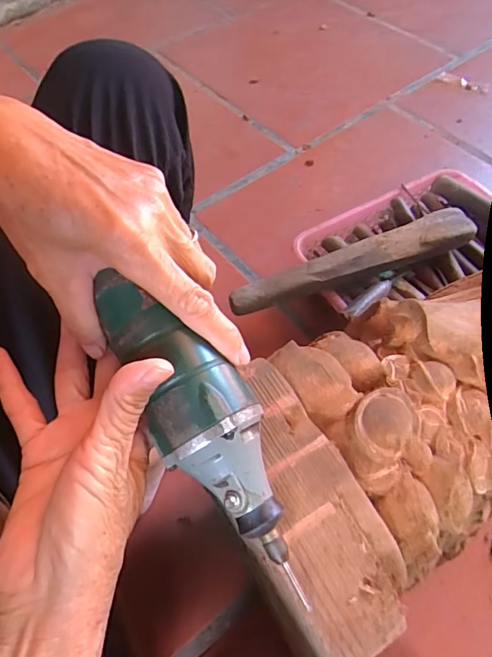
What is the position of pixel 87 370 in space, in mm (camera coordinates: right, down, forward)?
(-93, 24, 268)

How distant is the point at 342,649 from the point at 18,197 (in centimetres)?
25.7

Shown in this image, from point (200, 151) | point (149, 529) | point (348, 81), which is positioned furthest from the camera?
point (348, 81)

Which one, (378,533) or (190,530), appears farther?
(190,530)

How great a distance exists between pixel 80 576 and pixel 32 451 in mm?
81

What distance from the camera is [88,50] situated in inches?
13.74

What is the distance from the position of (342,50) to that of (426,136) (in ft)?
1.130

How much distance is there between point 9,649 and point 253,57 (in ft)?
3.821

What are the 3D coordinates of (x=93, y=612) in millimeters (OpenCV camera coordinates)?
(-66, 124, 200)

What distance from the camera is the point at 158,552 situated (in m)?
0.522

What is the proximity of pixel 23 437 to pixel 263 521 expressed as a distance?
13.9 cm

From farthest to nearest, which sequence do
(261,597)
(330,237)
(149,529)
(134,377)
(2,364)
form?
(330,237) > (149,529) > (261,597) > (2,364) > (134,377)

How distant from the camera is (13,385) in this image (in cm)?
25.6

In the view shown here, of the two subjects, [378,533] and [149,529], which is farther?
[149,529]

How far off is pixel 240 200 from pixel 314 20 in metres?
0.662

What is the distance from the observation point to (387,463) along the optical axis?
28.1 cm

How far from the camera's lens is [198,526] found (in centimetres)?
52.8

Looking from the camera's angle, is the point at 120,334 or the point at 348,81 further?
the point at 348,81

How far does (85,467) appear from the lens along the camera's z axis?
203mm

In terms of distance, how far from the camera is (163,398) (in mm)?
223

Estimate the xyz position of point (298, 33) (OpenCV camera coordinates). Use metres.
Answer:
(0.127, -0.718, 1.113)

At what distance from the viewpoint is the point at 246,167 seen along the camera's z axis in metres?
0.866

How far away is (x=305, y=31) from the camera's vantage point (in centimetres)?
111.5
